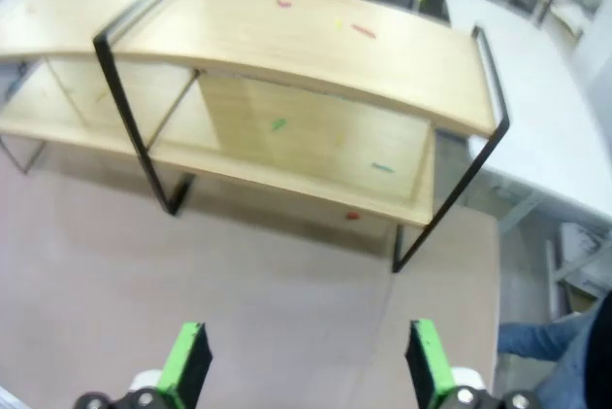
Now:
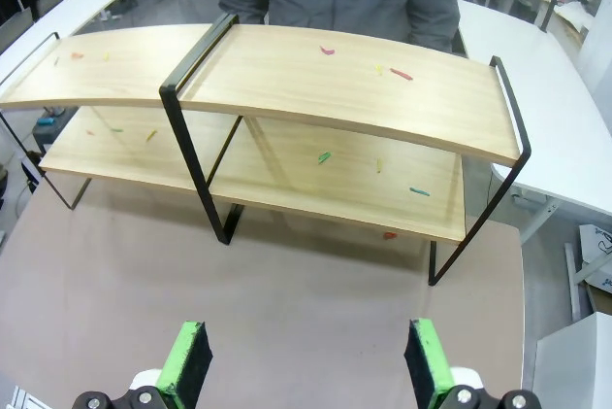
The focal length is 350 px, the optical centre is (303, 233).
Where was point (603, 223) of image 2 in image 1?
[588, 223]
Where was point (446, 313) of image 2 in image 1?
[409, 305]
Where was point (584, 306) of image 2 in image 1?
[562, 306]
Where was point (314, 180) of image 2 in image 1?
[265, 148]
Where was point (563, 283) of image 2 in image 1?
[542, 280]
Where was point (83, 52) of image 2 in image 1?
[37, 7]
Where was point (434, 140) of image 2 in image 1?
[395, 101]
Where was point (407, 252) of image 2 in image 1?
[370, 235]
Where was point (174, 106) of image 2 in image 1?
[106, 57]
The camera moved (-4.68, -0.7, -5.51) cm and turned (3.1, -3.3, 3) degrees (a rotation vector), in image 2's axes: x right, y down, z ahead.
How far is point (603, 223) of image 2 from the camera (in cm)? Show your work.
In image 1: (588, 223)
Lens distortion: too large to triangulate
Depth by eye ≈ 143.1 cm
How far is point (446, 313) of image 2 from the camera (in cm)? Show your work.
In image 1: (409, 305)
Lens distortion: too large to triangulate
Depth by eye ≈ 58.9 cm
